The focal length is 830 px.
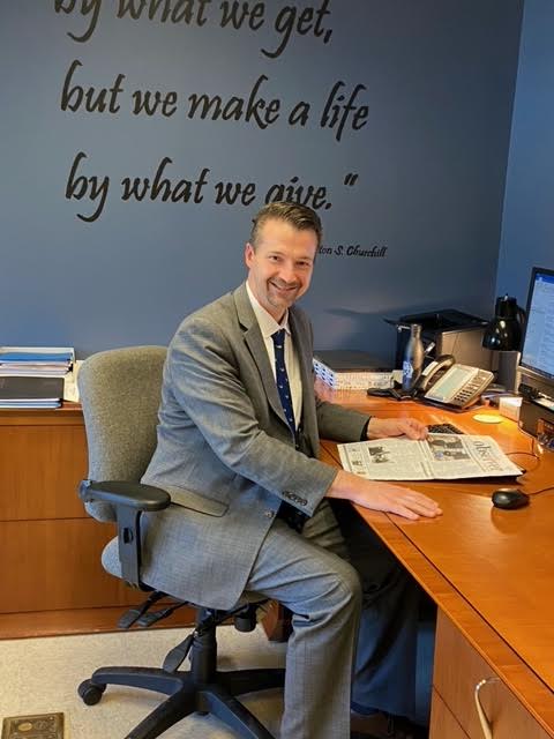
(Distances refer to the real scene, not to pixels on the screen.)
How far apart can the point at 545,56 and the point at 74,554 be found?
2314 millimetres

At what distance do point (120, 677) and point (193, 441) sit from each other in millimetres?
767

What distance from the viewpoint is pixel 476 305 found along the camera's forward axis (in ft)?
10.5

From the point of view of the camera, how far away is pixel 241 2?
9.17 feet

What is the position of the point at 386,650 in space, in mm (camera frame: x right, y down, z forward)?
(289, 745, 2191)

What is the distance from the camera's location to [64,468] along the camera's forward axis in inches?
103

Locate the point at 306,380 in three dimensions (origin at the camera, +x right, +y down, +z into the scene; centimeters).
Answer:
(8, 3, 221)

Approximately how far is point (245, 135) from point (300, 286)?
3.41 feet

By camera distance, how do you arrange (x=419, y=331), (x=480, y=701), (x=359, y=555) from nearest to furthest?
(x=480, y=701) → (x=359, y=555) → (x=419, y=331)

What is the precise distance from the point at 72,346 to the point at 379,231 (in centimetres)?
119

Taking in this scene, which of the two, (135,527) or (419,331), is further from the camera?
(419,331)

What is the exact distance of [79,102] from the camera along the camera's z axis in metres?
2.76

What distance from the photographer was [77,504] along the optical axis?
2646mm

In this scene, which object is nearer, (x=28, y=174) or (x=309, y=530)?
(x=309, y=530)

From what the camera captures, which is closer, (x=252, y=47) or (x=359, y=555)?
(x=359, y=555)

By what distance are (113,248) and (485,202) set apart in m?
1.39

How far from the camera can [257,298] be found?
2092mm

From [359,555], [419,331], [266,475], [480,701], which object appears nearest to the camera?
[480,701]

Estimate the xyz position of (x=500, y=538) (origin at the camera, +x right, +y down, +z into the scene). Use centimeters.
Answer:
(44, 34, 165)

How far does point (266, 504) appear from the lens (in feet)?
6.52

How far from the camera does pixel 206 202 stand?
2.92 metres

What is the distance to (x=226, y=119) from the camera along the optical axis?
9.43 feet

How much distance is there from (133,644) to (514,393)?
149 cm
